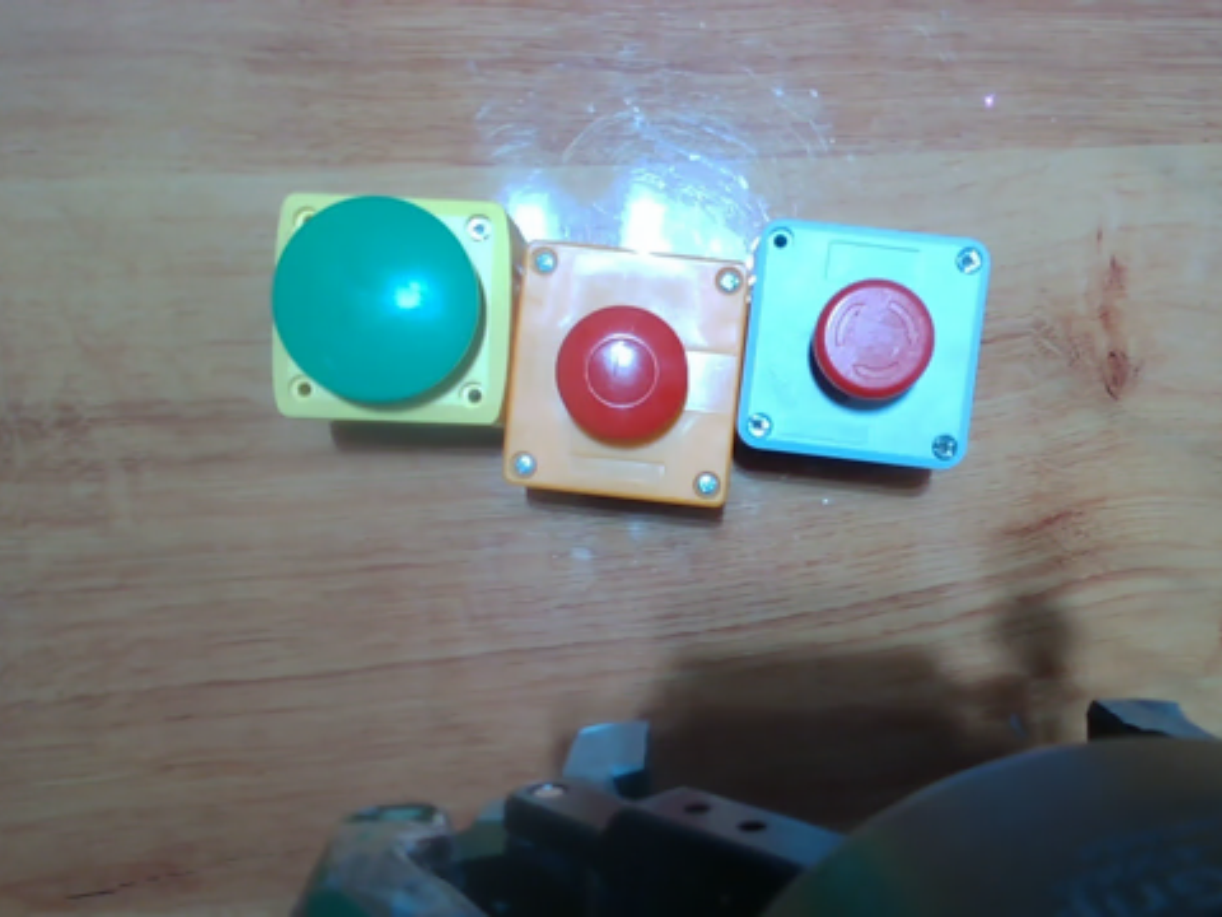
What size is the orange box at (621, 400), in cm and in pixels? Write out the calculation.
True span ≈ 7.7 cm
Edge pixels: (611, 494), (638, 253)
Span in the image = sqrt((638 - 611)^2 + (494 - 253)^2) = 243 px
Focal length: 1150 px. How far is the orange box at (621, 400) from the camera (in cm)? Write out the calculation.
Depth = focal length * true span / span in the image = 1150 * 7.7 / 243 = 36.4 cm
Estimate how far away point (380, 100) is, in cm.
42.7
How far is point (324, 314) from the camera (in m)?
0.340
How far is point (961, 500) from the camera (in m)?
0.429
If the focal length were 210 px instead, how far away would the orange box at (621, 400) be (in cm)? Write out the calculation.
Depth = focal length * true span / span in the image = 210 * 7.7 / 243 = 6.7 cm
